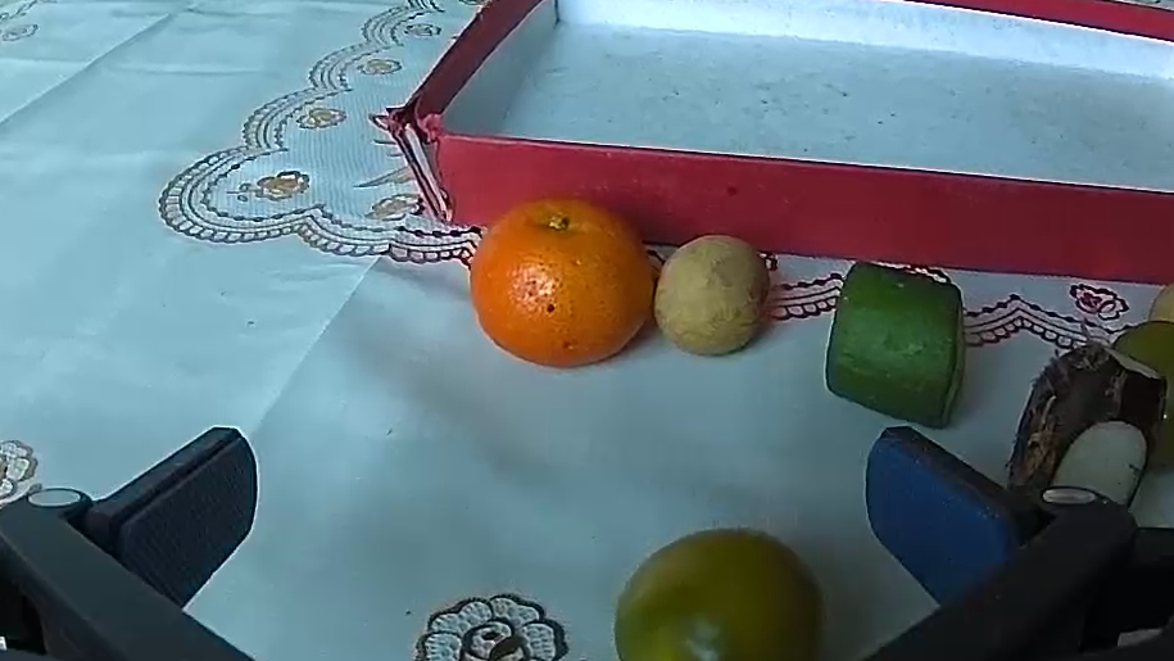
If you guide a person sharing the camera's view toward the red tray located at <896, 207> by clock directions, with 12 straight ahead, is it closer to 9 o'clock or 3 o'clock?
(a) 9 o'clock
(b) 3 o'clock
(b) 3 o'clock
Calling sorted(objects, key=lambda o: o.y) on pixel coordinates with y pointing down, which is first, the green citrus or the tan round fruit located at <707, 298>?
(a) the green citrus
(b) the tan round fruit
(b) the tan round fruit
Scanning this photo from top to bottom, which of the tan round fruit located at <707, 298> or the green citrus do you reach last?
(a) the green citrus
(b) the tan round fruit
(a) the green citrus
If both were identical tools, which would look larger to this wrist camera, the tan round fruit located at <707, 298> or the green citrus?
(a) the tan round fruit
(b) the green citrus
(b) the green citrus
